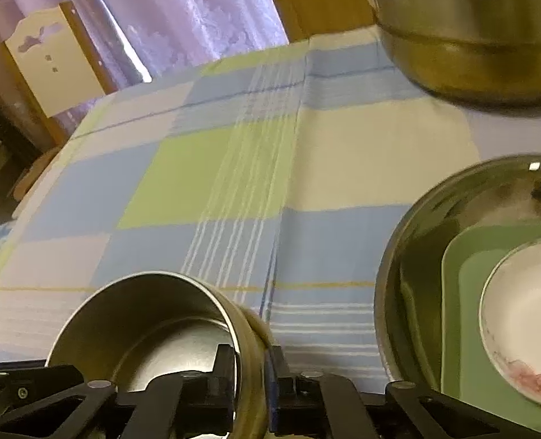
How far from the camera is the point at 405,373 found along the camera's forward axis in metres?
0.189

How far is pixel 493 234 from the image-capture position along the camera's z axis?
0.811ft

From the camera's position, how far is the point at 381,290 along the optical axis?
224 millimetres

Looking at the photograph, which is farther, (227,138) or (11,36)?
(11,36)

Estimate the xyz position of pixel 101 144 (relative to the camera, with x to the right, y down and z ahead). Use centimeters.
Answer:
(-24.3, -11.2, 56.8)

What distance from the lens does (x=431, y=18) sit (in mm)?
304

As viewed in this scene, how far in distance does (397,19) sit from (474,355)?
11.27 inches

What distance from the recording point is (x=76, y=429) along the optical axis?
6.5 cm

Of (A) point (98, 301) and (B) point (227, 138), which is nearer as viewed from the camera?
(A) point (98, 301)

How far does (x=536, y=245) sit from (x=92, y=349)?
0.847 feet

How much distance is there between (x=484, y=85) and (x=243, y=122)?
0.264 metres

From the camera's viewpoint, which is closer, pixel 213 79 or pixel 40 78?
pixel 213 79

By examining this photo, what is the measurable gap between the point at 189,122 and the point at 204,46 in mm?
1159

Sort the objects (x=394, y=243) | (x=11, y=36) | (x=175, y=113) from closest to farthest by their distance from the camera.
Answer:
1. (x=394, y=243)
2. (x=175, y=113)
3. (x=11, y=36)

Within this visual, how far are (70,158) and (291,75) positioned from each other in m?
0.345

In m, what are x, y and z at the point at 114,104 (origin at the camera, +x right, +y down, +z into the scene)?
(-0.261, -0.199, 0.658)

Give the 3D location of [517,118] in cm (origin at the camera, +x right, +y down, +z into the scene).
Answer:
(22.6, -9.6, 32.7)

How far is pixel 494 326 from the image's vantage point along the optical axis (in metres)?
0.202

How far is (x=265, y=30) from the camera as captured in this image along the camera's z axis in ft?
4.799

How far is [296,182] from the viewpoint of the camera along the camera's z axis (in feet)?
1.202

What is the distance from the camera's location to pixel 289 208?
346 mm

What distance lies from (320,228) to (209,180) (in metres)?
0.143

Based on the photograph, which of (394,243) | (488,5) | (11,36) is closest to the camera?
(394,243)
